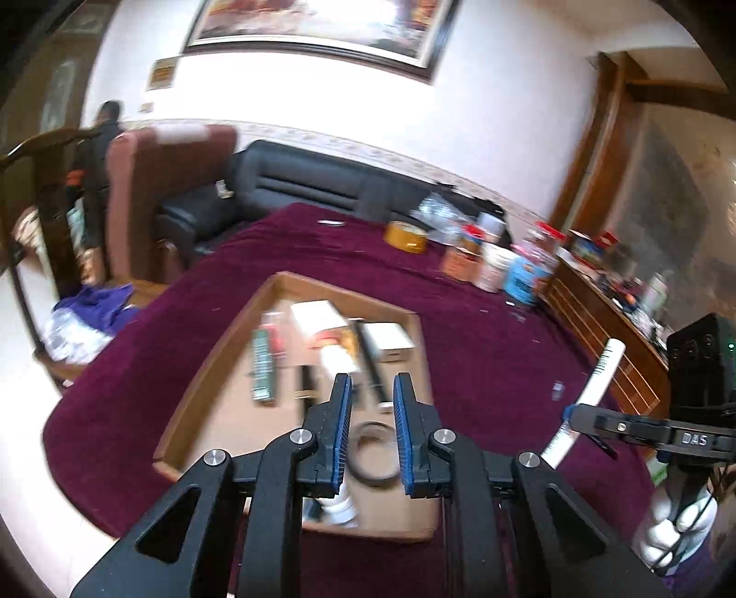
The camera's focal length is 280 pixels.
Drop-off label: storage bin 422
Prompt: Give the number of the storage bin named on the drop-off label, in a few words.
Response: Bin 422

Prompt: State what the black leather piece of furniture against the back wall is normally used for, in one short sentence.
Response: It is normally used for sitting on.

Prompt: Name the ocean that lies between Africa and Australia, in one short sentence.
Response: The Indian Ocean lies between Africa and Australia.

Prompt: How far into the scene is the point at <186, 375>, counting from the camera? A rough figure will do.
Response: 0.23m

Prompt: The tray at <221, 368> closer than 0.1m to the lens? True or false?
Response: false

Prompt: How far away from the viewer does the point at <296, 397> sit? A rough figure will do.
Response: 0.26m

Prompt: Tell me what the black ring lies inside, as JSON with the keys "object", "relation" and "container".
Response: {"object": "black ring", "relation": "in", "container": "shallow cardboard box"}

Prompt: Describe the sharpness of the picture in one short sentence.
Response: The picture is rather blurry, especially around the items on the table.

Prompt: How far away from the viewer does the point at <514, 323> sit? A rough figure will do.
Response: 0.57m

